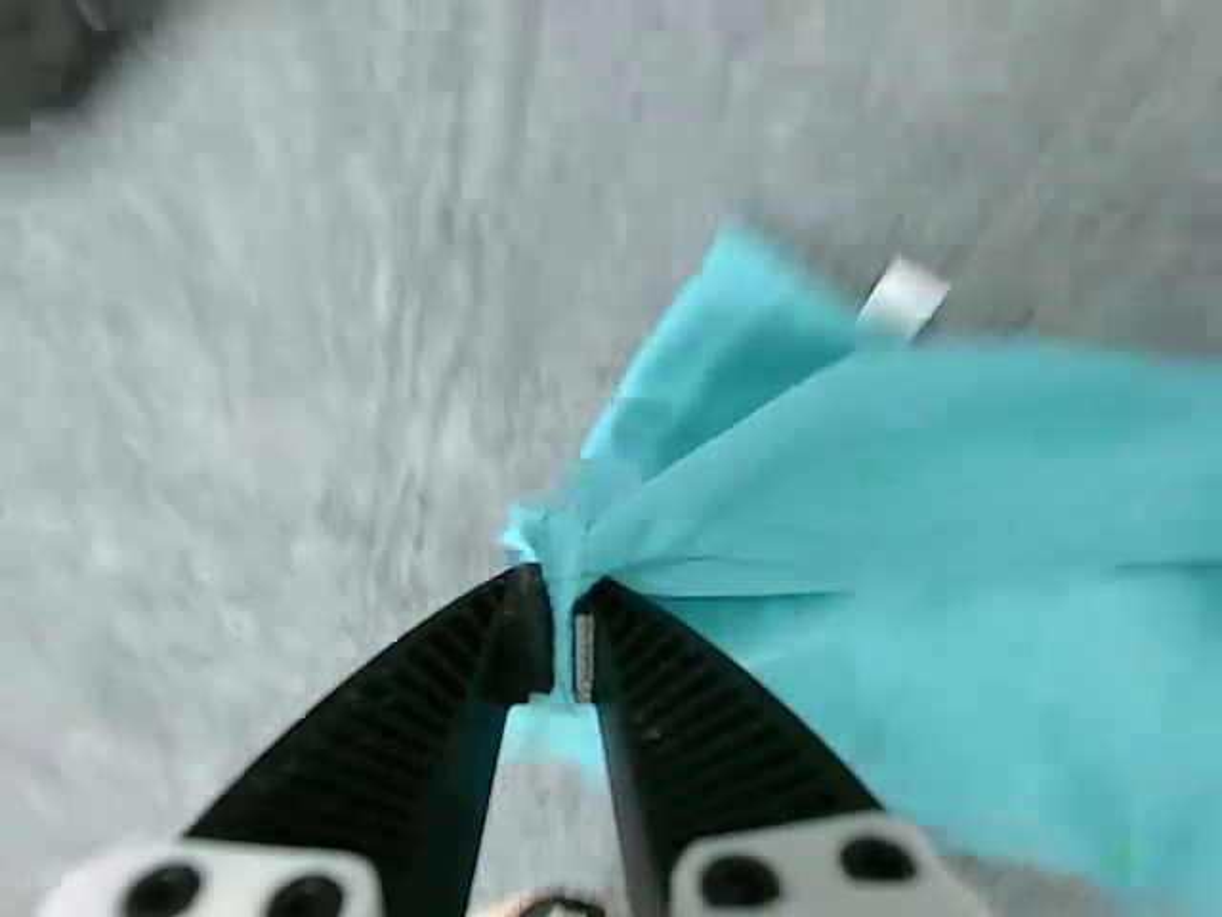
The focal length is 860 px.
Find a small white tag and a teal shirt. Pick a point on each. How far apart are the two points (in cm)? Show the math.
Small white tag: at (902, 300), depth ≈ 18.3 cm
Teal shirt: at (917, 516), depth ≈ 16.2 cm
Difference in the image plane ≈ 4.4 cm
Depth difference = 18.3 - 16.2 = 2.1 cm
Distance = √(difference in the image plane² + depth difference²) = √(4.4² + 2.1²) = 4.9 cm
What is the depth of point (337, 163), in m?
0.183
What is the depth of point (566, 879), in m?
0.240
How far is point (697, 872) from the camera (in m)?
0.072
